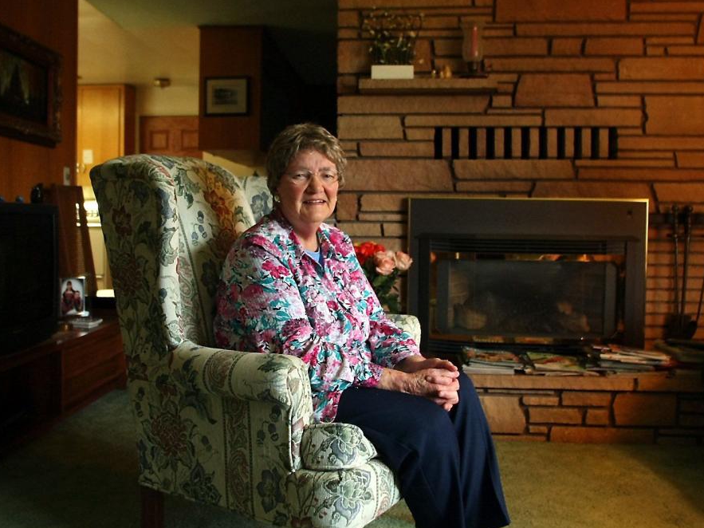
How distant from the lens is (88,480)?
2210 mm

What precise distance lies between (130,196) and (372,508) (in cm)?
88

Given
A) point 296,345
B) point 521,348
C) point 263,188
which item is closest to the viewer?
point 296,345

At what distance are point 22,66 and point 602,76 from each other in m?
3.03

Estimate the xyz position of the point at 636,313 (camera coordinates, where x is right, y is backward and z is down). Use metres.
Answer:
(1.32, -3.07, 0.23)

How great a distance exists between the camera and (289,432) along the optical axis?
1.32 m

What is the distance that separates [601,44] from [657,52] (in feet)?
0.85

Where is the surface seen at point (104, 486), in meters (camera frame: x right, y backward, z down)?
(-0.81, -2.16, 0.73)

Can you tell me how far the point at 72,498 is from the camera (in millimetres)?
2059

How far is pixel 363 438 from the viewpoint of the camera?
1.36 meters

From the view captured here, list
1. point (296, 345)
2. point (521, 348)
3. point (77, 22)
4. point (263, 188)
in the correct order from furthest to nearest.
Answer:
point (77, 22)
point (521, 348)
point (263, 188)
point (296, 345)

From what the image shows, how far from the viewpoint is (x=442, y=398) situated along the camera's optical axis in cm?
150

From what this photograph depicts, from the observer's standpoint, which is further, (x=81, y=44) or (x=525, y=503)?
(x=81, y=44)

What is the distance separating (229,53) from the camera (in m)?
5.10

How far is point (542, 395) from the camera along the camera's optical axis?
2.71m

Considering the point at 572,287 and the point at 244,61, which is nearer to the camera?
the point at 572,287

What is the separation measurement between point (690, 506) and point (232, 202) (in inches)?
66.3

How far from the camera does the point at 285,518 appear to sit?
1.33 meters

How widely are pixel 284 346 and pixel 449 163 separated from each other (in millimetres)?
2020

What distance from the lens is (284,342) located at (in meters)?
1.41

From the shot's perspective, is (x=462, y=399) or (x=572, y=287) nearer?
(x=462, y=399)

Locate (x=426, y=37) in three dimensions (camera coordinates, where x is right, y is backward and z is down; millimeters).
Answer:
(361, -3235, -1105)

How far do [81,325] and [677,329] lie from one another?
9.07ft
